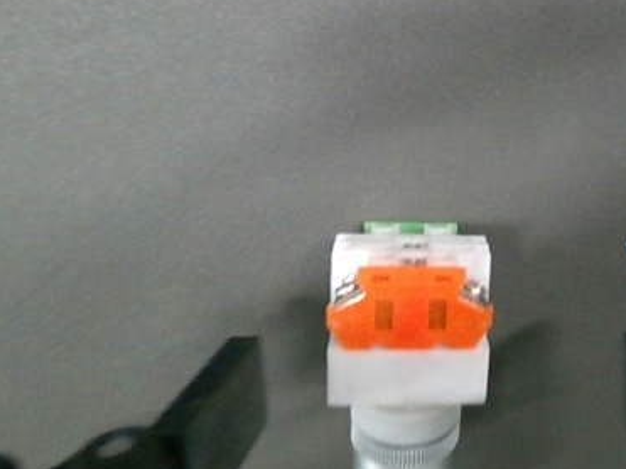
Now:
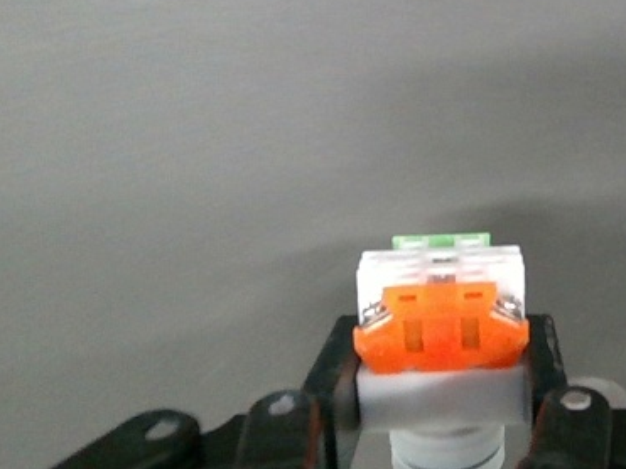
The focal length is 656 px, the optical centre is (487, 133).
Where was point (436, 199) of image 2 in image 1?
[166, 175]
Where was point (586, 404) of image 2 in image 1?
on the gripper
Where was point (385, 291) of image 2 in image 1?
moved
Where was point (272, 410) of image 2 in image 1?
on the gripper
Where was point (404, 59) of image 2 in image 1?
out of view
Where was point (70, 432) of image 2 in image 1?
out of view
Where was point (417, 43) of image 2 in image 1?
out of view
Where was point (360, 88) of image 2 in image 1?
[23, 42]
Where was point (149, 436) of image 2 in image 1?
on the gripper
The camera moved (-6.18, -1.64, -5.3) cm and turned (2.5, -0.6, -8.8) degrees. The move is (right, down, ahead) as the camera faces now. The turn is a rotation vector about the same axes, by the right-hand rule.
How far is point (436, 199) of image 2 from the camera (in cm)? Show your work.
Match in image 1: (166, 175)
Lens distortion: small
With the camera's turn undone = (166, 175) rotated by (-2.5, 0.6, 8.8) degrees = (169, 154)
Parallax in x = 169 - 436 = -267 px
Pixels from centre = 169 - 487 = -318 px
Depth = (focal length · move right - pixels from centre · move ahead) / parallax = (656 · (-6.18) - (-318) · (-5.3)) / (-267) = (-4054.08 - 1685.4) / (-267) = -5739.48 / (-267) = 21.5 cm
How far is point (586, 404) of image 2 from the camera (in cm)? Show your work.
Match in image 1: it moves with the camera, so can't triangulate
Depth ≈ 11.5 cm
